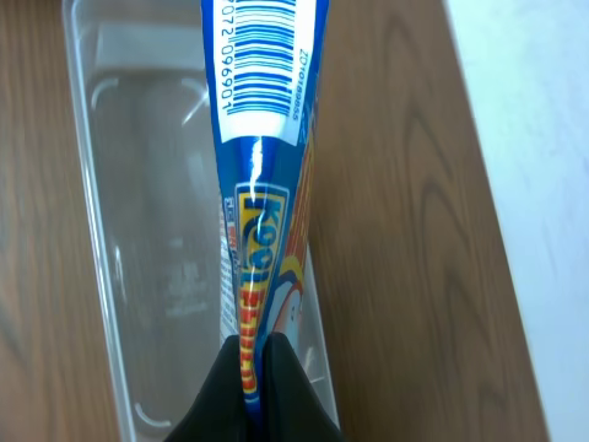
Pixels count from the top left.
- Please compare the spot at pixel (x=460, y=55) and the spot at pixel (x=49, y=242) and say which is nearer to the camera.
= spot at pixel (x=49, y=242)
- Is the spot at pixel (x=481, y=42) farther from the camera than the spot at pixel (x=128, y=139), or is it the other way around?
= spot at pixel (x=481, y=42)
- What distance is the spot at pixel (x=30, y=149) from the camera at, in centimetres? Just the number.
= 27.9
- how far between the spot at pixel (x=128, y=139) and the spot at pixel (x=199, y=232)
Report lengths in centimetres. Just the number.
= 9.7
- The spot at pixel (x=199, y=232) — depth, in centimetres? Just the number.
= 33.5
